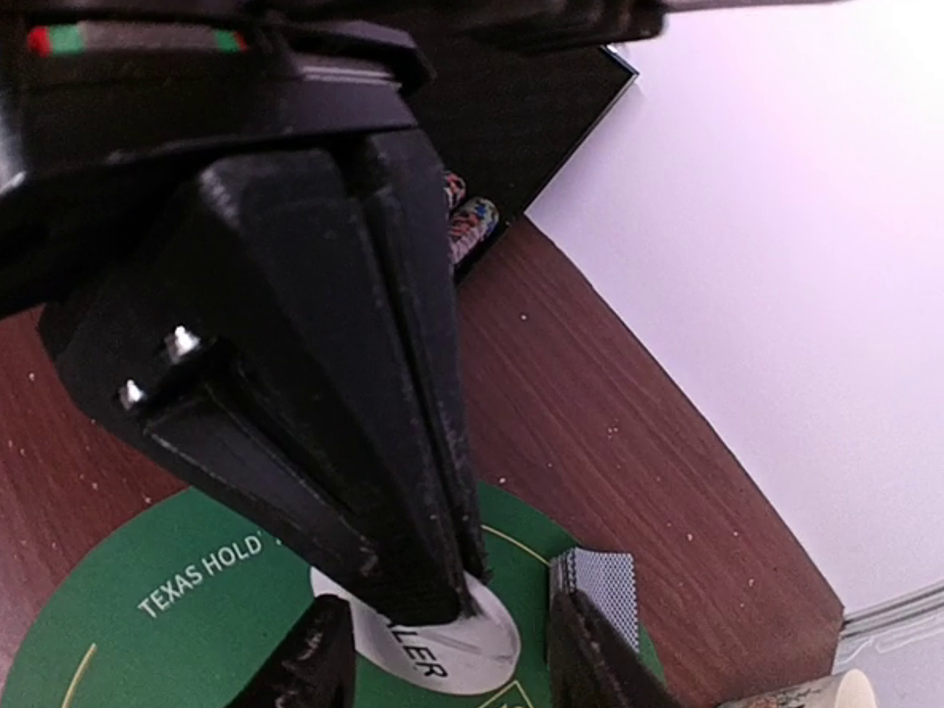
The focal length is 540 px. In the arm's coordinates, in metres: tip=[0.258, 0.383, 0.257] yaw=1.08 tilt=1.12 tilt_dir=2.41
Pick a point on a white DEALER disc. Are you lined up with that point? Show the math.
White DEALER disc: pixel (468, 656)
Spot straight below the gripper: (450, 619)
Error right in the picture ≈ 0.005 m
Error up in the picture ≈ -0.007 m
Picture right, in the arm's axes = (cos(yaw), sin(yaw)) = (cos(1.08), sin(1.08)) = (0.471, 0.882)
Picture up, in the arm's axes = (-sin(yaw), cos(yaw)) = (-0.882, 0.471)
Move = error right × picture right + error up × picture up = 0.005 × (0.471, 0.882) + (-0.007) × (-0.882, 0.471) = (0.009, 0.001) m
New position = tip + move = (0.258, 0.383) + (0.009, 0.001) = (0.267, 0.384) m
Distance to move = √(0.009² + 0.001²) = 0.009 m
Lined up (within 0.02 m)? 0.009 < 0.02, so yes
